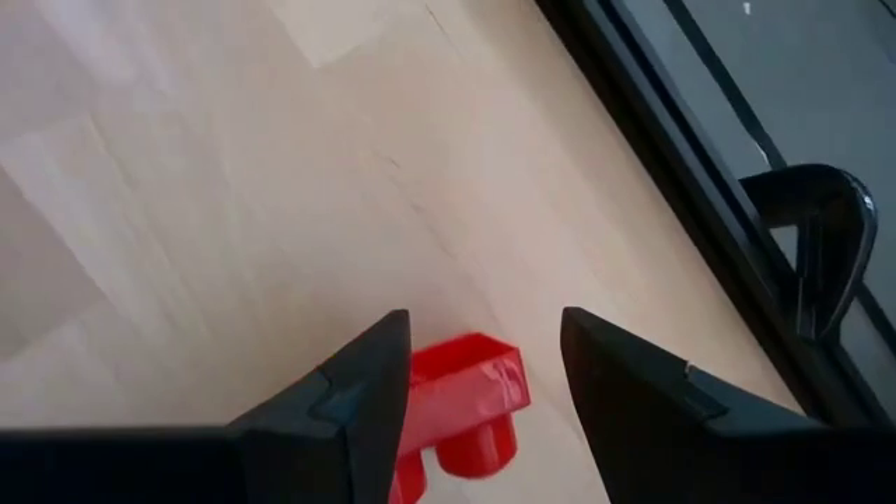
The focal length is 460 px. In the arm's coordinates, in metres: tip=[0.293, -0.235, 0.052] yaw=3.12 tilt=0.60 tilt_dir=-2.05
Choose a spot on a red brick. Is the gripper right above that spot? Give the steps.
Red brick: pixel (462, 408)
Going straight down, the gripper lands at: (422, 330)
Error right in the picture ≈ 0.005 m
Error up in the picture ≈ -0.023 m
Picture right, in the arm's axes = (cos(yaw), sin(yaw)) = (cos(3.12), sin(3.12)) = (-1.000, 0.022)
Picture up, in the arm's axes = (-sin(yaw), cos(yaw)) = (-0.022, -1.000)
Move = error right * picture right + error up * picture up = 0.005 * (-1.000, 0.022) + (-0.023) * (-0.022, -1.000) = (-0.004, 0.023) m
Target = tip + move = (0.293, -0.235) + (-0.004, 0.023) = (0.289, -0.212) m
Length of the move = sqrt((-0.004)^2 + 0.023^2) = 0.023 m
Lined up (within 0.02 m)? 0.023 >= 0.02, so no
